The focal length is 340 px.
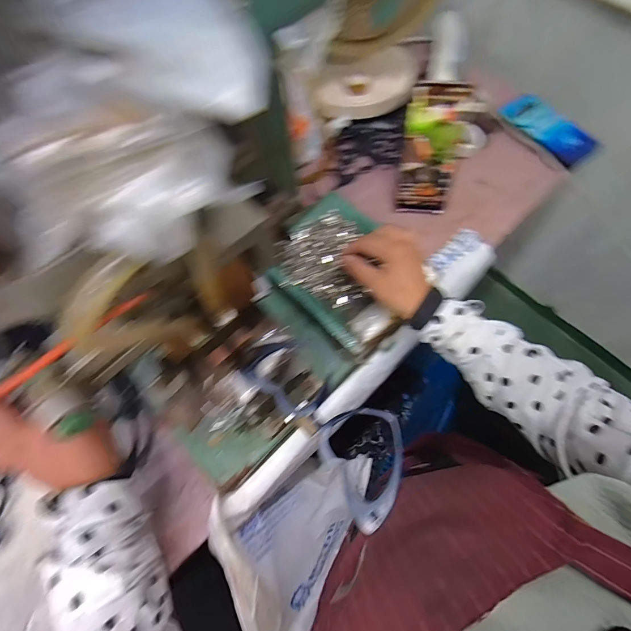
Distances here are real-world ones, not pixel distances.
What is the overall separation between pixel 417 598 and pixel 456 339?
0.730 feet

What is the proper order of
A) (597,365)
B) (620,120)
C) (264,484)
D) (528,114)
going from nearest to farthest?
(264,484) → (528,114) → (620,120) → (597,365)

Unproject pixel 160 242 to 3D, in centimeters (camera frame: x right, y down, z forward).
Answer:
(-4.7, -2.2, 10.5)

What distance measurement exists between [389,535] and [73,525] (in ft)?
0.87

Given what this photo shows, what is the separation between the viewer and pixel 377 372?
1.439 feet

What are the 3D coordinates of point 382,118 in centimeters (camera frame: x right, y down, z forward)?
(10.9, -31.8, 54.4)

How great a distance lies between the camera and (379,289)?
35.8 centimetres

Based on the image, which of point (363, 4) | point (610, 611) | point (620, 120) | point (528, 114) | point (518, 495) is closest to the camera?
point (610, 611)

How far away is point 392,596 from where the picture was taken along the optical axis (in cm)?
22.5

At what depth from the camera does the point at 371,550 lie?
280 millimetres

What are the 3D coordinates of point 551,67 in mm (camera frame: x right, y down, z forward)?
(582, -610, 815)

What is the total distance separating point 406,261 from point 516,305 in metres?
1.09

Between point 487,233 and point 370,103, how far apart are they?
0.27 m

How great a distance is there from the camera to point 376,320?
15.46 inches

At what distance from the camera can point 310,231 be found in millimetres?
443

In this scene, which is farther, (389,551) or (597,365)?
(597,365)

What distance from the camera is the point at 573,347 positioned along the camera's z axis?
1169 mm

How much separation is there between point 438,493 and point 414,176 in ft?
1.35

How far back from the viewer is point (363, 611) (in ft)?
0.74

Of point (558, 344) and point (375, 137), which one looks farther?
point (558, 344)

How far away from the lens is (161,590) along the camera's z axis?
339 mm

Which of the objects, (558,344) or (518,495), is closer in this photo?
(518,495)

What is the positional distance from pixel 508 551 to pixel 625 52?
95.6cm
